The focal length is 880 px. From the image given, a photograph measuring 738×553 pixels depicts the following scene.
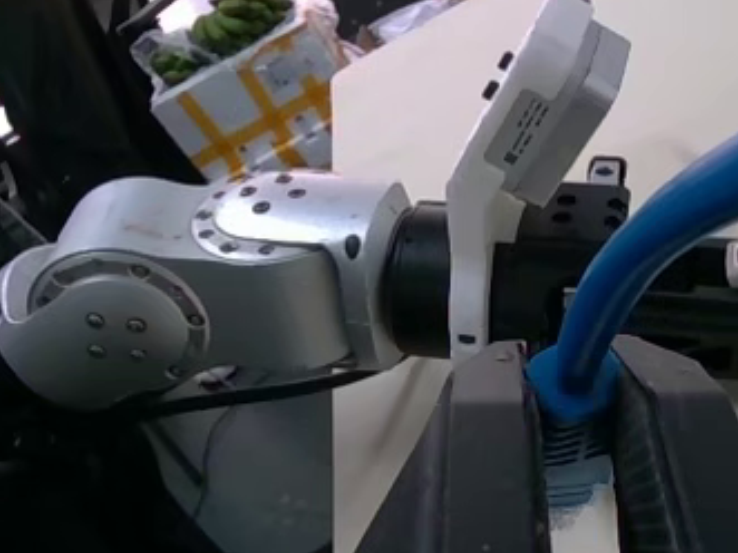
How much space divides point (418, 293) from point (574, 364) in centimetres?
19.7

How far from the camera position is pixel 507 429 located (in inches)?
2.93

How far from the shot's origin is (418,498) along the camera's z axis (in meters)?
0.070

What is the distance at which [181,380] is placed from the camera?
29.8cm

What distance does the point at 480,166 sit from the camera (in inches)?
9.56

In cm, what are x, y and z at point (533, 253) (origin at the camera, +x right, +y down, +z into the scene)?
(5.0, -0.7, 26.3)

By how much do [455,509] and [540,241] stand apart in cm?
20.7

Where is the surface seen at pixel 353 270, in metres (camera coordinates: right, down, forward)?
(-0.004, -0.002, 0.276)

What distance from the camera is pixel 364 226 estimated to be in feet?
0.914

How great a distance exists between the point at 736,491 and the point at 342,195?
9.20 inches

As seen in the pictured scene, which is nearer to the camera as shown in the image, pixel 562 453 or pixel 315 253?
pixel 562 453

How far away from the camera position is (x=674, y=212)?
0.066m

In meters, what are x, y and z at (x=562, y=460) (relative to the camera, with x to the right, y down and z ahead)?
(0.021, 0.020, 0.092)

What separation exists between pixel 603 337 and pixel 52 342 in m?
0.242

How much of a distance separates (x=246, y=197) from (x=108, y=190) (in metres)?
0.043

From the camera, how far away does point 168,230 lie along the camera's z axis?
0.283m

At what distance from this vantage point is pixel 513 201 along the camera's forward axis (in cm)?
25.8

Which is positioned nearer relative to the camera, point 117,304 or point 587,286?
point 587,286

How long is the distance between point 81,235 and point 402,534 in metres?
0.234

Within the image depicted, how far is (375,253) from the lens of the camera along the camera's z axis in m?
0.280
